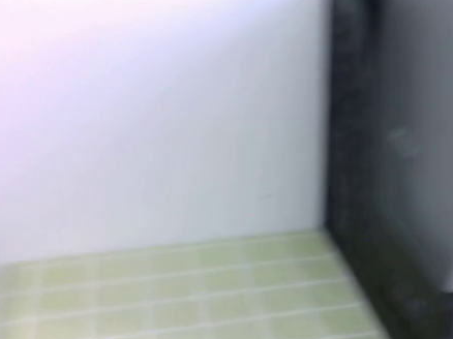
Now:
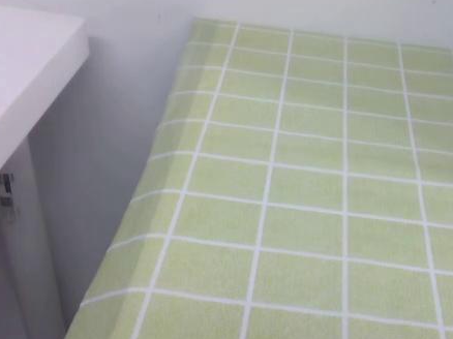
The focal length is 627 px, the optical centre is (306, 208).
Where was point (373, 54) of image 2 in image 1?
[171, 261]
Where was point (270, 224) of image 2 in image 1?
out of view
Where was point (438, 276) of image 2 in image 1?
out of view
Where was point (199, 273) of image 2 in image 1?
out of view
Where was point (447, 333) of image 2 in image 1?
out of view
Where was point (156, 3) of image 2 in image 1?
out of view
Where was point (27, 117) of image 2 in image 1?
out of view
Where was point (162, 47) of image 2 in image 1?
out of view
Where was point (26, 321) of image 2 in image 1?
out of view
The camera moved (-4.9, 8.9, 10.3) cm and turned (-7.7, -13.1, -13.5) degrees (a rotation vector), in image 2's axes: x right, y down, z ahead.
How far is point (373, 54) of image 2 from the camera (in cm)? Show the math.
In image 1: (171, 261)
Lens distortion: small
With the camera's turn undone = (171, 261) rotated by (7.7, 13.1, 13.5) degrees = (317, 161)
Parallax in y = 161 - 54 = 107 px
Pixels from centre = 161 - 208 = -47 px
Depth = (focal length * move down - pixels from centre * move ahead) / parallax = (627 * 8.9 - (-47) * 10.3) / 107 = (5580.3 - (-484.1)) / 107 = 6064.4 / 107 = 56.7 cm
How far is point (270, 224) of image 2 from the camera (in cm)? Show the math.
In image 1: out of view, so can't triangulate
Estimated depth ≈ 36.7 cm
